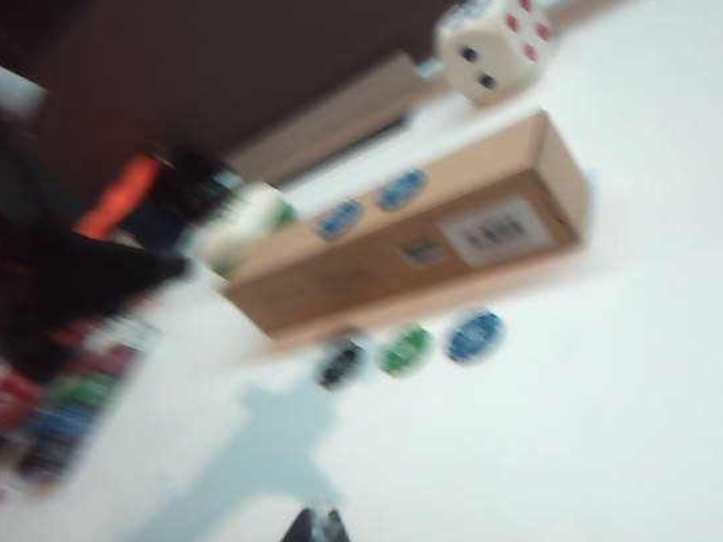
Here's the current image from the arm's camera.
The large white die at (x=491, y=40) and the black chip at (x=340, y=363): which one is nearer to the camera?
the black chip

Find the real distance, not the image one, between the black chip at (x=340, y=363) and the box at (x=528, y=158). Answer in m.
0.196 m

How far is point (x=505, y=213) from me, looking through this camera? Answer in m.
0.362 m

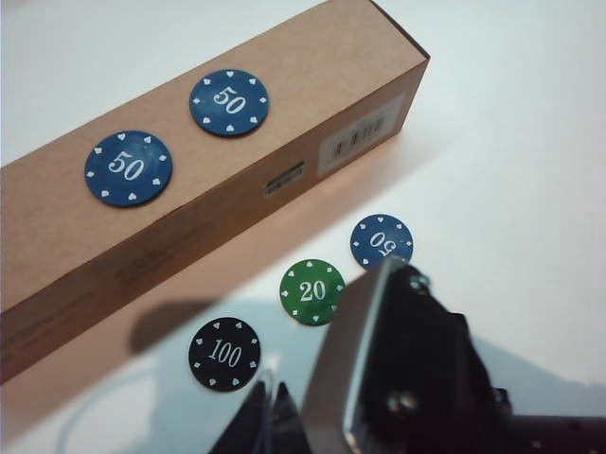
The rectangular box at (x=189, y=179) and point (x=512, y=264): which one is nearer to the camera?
the rectangular box at (x=189, y=179)

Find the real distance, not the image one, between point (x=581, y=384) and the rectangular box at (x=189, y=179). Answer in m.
0.241 m

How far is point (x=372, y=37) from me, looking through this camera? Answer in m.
0.235 m

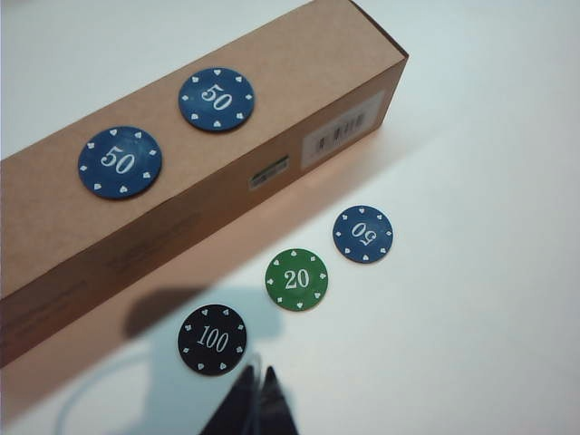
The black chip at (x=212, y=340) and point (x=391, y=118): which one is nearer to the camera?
the black chip at (x=212, y=340)

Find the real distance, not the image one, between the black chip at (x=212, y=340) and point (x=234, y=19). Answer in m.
0.240 m

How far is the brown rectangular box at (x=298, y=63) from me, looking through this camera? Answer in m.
0.227 m

